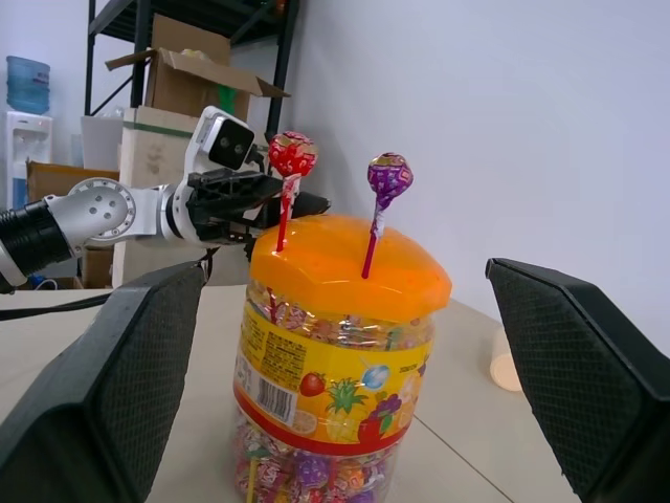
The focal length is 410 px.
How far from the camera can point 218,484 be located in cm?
31.1

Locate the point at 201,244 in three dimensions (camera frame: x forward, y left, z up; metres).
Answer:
(0.348, 0.108, 0.005)

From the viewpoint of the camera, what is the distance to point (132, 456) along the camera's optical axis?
6.5 cm

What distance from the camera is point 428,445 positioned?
0.394 meters

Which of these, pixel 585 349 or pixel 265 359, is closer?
pixel 585 349

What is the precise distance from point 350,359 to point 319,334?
2.2 centimetres

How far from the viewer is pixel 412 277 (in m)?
0.234

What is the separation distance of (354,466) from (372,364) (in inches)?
2.95

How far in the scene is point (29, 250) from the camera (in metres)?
0.334

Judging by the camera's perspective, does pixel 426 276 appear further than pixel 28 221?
No

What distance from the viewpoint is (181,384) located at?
8.5cm

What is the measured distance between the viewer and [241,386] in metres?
0.270

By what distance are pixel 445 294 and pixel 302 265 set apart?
3.54 inches

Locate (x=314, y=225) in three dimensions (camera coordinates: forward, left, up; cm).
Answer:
(26.6, 1.0, 1.6)

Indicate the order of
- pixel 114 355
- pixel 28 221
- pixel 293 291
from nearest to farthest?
pixel 114 355
pixel 293 291
pixel 28 221

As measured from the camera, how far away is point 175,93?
3.253ft

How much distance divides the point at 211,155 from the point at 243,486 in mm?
252

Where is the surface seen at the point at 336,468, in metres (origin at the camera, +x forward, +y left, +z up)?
(0.255, -0.004, -0.135)

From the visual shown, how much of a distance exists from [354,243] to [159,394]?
0.185 m

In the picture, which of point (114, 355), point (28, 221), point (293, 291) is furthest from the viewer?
point (28, 221)

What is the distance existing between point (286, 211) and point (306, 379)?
0.098 meters

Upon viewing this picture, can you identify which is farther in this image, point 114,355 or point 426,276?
point 426,276

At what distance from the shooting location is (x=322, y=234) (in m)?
0.254
